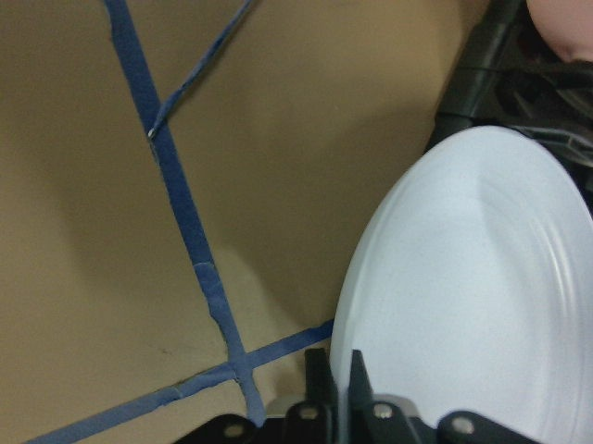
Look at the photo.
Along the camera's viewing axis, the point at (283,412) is 11.8 cm out.
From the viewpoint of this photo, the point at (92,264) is 18.6 cm away.
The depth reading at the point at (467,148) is 18.7 cm.
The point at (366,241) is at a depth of 17.7 cm.
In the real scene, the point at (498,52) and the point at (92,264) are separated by 20.7 cm, point to point.
